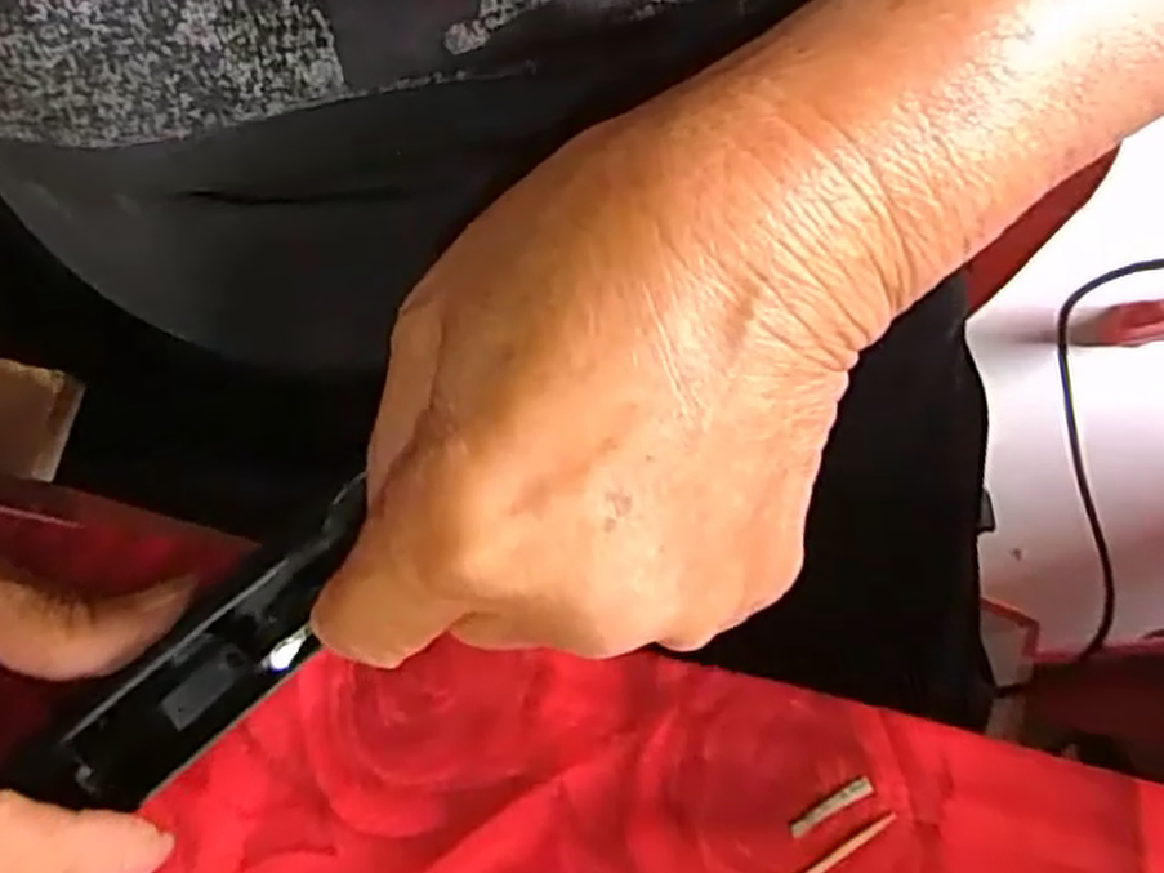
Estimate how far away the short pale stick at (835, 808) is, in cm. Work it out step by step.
Edges: (789, 830), (871, 783)
Real span ≈ 2.3 cm
Span in pixels = √((871 − 789)² + (830 − 783)²) = 95 px
Focal length ≈ 980 px
Distance = focal length × real span ÷ span in pixels = 980 × 2.3 ÷ 95 = 23.7 cm
